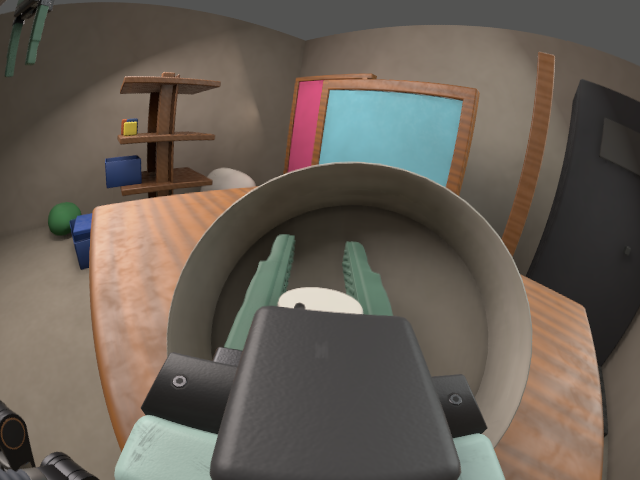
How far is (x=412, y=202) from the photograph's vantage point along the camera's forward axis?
182mm

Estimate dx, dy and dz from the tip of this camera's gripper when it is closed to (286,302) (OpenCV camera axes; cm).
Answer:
(-1.1, 1.6, -7.5)

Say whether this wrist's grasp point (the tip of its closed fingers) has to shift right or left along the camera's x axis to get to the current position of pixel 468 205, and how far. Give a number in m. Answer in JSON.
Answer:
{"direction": "right", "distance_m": 0.095}

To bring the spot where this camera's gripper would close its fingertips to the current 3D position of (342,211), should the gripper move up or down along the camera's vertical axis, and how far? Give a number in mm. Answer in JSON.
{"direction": "up", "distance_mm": 29}

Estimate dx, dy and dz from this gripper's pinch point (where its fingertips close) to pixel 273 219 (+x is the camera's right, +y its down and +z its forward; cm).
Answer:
(-3.6, -2.3, 3.8)

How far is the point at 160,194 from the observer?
1.83 m

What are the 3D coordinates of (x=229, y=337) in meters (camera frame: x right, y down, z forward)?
(-0.030, 0.032, 0.080)

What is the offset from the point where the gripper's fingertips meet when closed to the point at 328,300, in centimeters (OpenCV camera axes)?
(0.4, 1.6, -6.9)

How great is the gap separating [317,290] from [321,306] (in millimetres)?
14

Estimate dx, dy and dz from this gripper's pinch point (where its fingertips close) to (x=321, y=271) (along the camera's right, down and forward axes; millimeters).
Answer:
(2, 17, 26)

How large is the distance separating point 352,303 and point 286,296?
0.083 feet

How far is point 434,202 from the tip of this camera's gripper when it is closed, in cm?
8.5

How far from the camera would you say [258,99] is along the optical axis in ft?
10.51

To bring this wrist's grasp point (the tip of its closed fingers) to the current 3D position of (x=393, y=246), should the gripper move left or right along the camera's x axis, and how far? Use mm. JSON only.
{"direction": "right", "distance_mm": 55}

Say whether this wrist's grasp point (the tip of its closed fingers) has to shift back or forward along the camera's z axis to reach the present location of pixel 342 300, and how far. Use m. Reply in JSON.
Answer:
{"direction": "back", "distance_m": 0.068}

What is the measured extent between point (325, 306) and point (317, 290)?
0.01 metres

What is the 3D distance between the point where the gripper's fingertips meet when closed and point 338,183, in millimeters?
54

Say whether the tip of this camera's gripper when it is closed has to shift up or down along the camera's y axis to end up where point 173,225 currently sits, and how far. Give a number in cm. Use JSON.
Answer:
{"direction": "up", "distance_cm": 3.8}

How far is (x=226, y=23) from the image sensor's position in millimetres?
2384

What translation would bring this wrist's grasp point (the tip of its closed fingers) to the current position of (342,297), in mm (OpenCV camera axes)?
(10, 16, -65)
